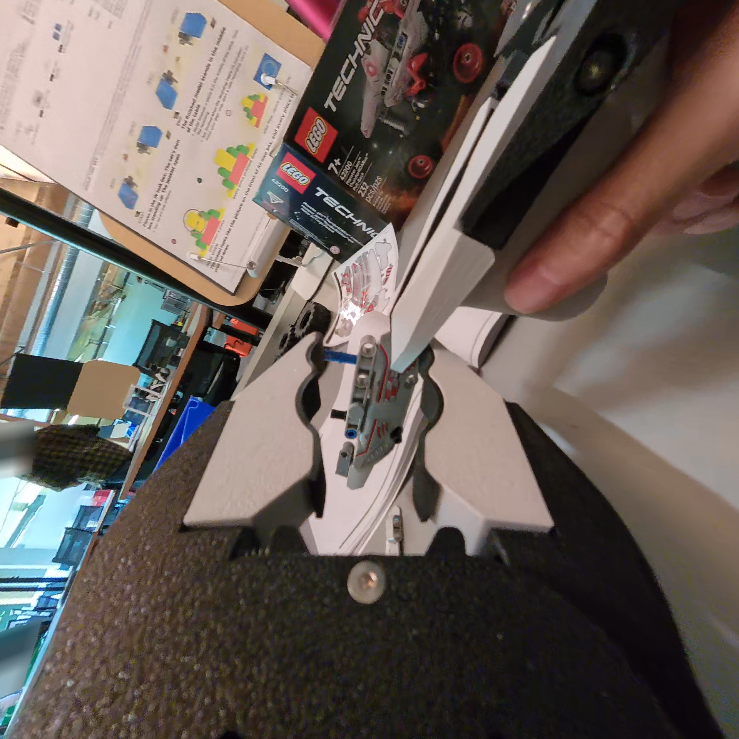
Prompt: How much further from the camera does the clipboard located at x=159, y=119 appear to be than the axle located at x=336, y=356 (inches)? Tell me briefly.
Response: About 9.8 in further away.

Prompt: farther from camera: the lego box located at x=380, y=119 or the spot at x=85, y=395? Tell me briefly.
Response: The spot at x=85, y=395 is deeper.

Prompt: the spot at x=690, y=163 further from lens than the spot at x=525, y=241
Response: no

Prompt: What depth does the camera see the spot at x=106, y=382 at (inches)? Tell me briefly.
Response: The camera is 63.8 in from the spot at x=106, y=382.

Prompt: Of the spot at x=328, y=609 and the spot at x=358, y=429, is the latter farther from the camera?
Response: yes

